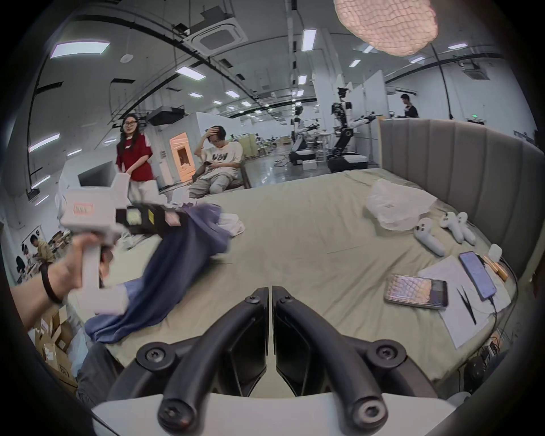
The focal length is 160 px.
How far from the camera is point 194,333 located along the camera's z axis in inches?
9.97

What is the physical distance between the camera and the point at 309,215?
60.3cm

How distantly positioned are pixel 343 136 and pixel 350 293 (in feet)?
8.78

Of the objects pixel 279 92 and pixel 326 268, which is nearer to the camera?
pixel 326 268

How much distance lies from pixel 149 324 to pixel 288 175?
3379 millimetres

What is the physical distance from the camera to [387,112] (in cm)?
174.1

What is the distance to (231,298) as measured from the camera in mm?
334

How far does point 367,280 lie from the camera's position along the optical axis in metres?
0.30

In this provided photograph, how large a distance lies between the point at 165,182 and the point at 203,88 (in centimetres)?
467.7

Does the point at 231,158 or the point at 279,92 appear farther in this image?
the point at 279,92

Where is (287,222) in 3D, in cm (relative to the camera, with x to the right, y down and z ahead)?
(5.6, 1.4, 59.2)

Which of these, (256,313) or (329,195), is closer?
(256,313)

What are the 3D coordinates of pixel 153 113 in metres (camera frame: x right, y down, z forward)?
(-4.830, -4.228, 4.427)

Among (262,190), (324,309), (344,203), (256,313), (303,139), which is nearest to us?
(256,313)

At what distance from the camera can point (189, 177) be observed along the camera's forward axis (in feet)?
22.24

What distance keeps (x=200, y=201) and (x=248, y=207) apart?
52.8cm

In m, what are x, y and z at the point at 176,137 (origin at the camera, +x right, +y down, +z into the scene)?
(-4.466, -3.726, 5.998)

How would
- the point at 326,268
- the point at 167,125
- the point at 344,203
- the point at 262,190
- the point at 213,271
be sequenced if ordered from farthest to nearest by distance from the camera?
the point at 167,125, the point at 262,190, the point at 344,203, the point at 213,271, the point at 326,268

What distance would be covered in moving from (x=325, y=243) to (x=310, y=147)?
419.4cm

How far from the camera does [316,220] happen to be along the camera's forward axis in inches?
21.98

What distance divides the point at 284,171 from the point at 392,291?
3.68 metres

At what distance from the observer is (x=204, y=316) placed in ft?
0.97

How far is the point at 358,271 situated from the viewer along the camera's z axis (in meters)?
0.33
